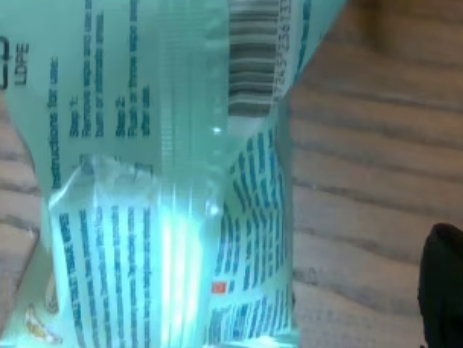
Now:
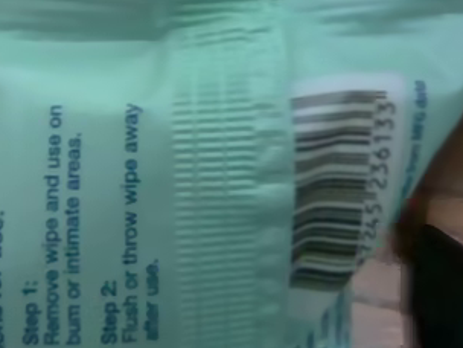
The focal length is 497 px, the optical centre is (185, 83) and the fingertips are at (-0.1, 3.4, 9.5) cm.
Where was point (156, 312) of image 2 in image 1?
[148, 117]
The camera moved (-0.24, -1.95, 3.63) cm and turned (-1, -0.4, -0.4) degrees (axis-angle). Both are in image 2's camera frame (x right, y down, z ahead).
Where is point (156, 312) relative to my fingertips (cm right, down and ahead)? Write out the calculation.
Same point in image 1: (148, 117)
Lens distortion: small
Corrected for the turn = (148, 117) rotated by (1, 0.4, 0.4) degrees = (151, 108)
Shift in y = 108 - 312 = -204 px
Pixels from centre = 108 - 83 = 25 px
Depth = (focal length × move down - pixels from centre × move ahead) / shift = (497 × (-1.95) - 25 × 3.63) / (-204) = (-969.15 - 90.75) / (-204) = -1059.9 / (-204) = 5.2 cm
Right of the camera = (x - centre x) × depth / focal length = (156 - 185) × 5.2 / 497 = -0.3 cm
Down from the camera = (y - centre y) × depth / focal length = (312 - 83) × 5.2 / 497 = 2.4 cm
From the fingertips = (right, down, depth) - fingertips = (-0.3, 2.4, 5.2) - (-0.1, 3.4, 9.5) = (-0.2, -1.0, -4.3) cm
Between the fingers? no
